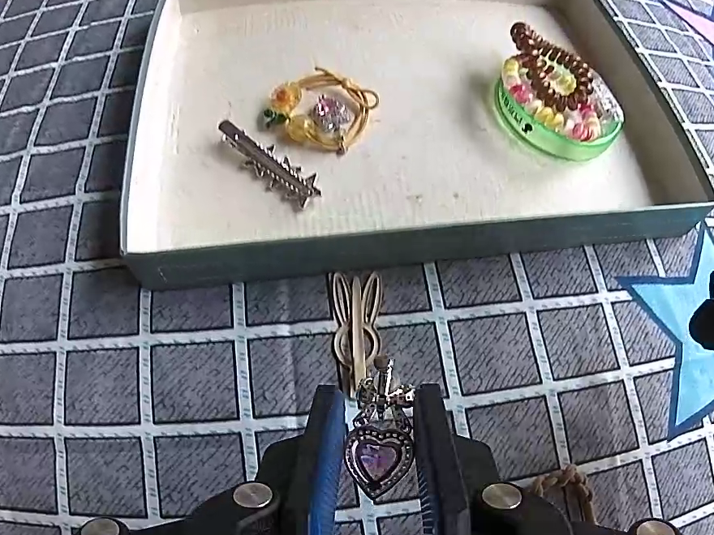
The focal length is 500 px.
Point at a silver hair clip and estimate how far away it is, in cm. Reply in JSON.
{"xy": [281, 176], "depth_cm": 23.1}
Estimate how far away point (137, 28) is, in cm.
28.5
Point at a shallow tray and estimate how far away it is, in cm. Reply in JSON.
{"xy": [435, 180], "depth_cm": 24.6}
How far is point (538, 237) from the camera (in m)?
0.223
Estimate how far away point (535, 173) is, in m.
0.255
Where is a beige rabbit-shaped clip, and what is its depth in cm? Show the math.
Position in the image: (354, 300)
Endpoints: (355, 275), (355, 391)
Span in the image = 391 - 275 = 116 px
Real span ~ 5.1 cm
Depth = focal length * real span / span in the image = 500 * 5.1 / 116 = 22.0 cm
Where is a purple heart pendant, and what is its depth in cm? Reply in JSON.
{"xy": [380, 454], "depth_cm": 12.2}
